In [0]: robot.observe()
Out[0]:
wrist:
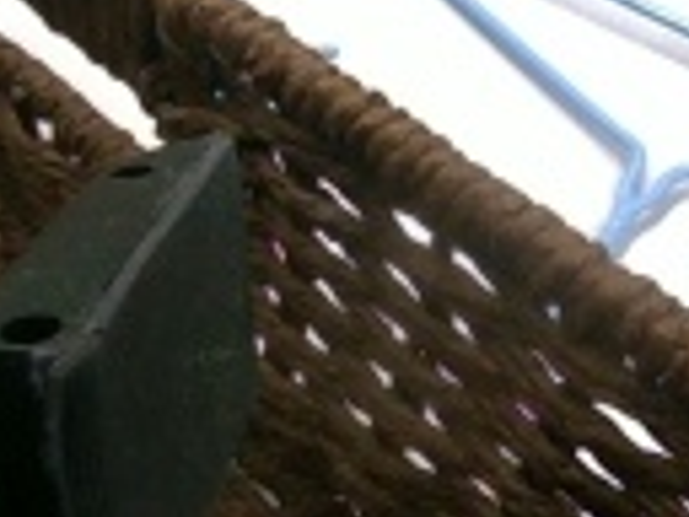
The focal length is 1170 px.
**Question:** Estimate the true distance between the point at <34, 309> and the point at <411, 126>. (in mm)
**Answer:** about 81 millimetres

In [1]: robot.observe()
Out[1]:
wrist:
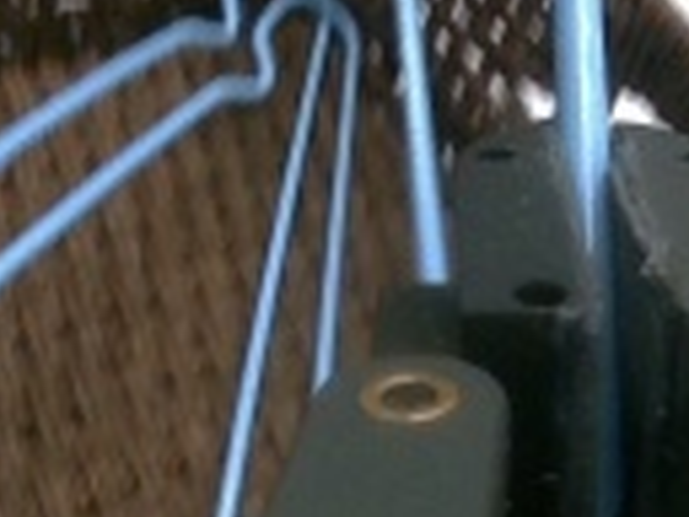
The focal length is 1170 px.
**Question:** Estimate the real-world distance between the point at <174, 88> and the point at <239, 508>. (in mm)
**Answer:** about 150 millimetres

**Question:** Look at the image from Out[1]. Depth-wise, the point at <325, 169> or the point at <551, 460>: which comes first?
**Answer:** the point at <551, 460>

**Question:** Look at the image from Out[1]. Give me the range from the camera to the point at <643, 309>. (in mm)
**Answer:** about 91 millimetres

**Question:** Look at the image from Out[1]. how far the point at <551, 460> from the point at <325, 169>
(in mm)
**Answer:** about 284 millimetres

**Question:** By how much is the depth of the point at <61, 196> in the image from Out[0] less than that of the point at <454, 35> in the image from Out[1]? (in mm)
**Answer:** 106 millimetres

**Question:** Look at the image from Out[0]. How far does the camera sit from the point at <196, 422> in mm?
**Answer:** about 98 millimetres

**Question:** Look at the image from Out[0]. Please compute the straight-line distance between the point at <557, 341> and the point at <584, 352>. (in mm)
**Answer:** about 4 millimetres

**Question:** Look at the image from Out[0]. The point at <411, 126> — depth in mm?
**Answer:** about 155 millimetres

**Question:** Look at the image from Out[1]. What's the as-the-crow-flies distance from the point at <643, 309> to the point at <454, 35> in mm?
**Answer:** about 270 millimetres

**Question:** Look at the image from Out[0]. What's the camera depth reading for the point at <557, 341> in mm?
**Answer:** about 146 millimetres

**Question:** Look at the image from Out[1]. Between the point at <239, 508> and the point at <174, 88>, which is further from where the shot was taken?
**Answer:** the point at <174, 88>

